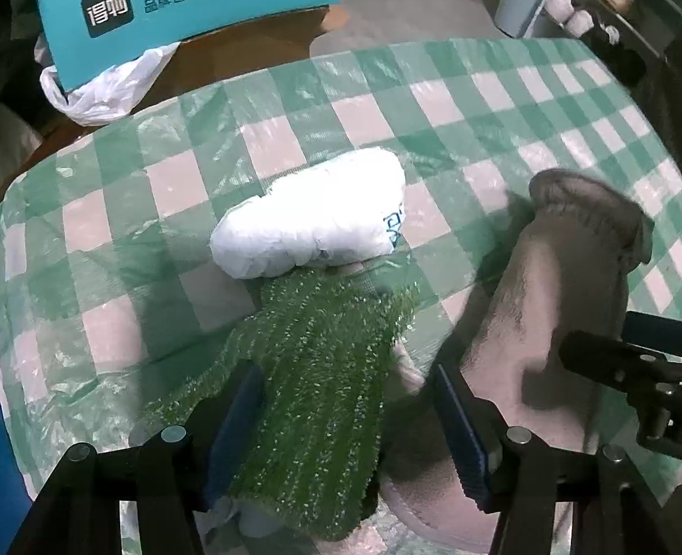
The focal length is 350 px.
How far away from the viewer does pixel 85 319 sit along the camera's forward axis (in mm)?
139

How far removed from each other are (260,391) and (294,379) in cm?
1.4

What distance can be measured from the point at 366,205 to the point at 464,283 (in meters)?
0.076

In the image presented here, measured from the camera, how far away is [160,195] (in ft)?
0.551

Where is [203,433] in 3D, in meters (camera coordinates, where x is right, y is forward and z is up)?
(-0.034, 0.074, -0.038)

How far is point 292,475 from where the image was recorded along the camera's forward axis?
3.46 inches

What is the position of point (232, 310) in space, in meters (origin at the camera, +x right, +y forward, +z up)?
(-0.053, 0.161, -0.016)

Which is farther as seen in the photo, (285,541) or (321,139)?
(321,139)

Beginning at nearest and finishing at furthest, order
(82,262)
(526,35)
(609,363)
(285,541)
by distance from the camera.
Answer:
(609,363) < (285,541) < (82,262) < (526,35)

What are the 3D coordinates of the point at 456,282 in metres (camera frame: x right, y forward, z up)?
(0.064, 0.185, -0.003)

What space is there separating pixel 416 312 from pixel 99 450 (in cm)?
17.6

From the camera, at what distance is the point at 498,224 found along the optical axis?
0.200m

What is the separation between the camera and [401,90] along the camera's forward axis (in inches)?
8.18

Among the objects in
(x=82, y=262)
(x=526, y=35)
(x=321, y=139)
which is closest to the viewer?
(x=82, y=262)

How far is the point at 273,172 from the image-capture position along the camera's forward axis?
0.184m

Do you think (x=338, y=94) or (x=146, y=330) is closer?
(x=146, y=330)

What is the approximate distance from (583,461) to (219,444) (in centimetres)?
9.0

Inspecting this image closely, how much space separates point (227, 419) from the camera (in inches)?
3.18

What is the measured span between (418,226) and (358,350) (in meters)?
0.092

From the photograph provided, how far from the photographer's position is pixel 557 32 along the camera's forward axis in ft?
2.332

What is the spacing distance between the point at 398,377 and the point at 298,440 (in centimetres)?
7.9

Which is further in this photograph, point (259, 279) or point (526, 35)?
point (526, 35)

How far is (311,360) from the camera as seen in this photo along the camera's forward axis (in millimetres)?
123
